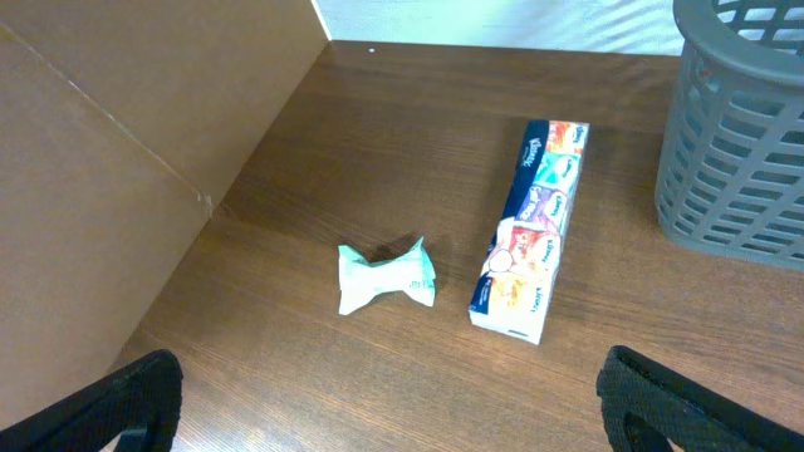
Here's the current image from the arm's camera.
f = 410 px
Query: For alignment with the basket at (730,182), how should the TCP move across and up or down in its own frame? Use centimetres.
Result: 24.9 centimetres right; 3.2 centimetres down.
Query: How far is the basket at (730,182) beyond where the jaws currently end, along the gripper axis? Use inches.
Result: 8.7 inches.
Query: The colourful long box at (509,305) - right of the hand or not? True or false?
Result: True.
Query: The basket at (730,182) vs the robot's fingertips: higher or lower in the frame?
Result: Higher.
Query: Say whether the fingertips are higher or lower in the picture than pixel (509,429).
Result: Higher.
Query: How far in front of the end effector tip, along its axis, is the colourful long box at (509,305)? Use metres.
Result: 0.259 metres.
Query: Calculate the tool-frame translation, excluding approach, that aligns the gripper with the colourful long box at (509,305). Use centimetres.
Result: 10.6 centimetres right; 17.6 centimetres down.
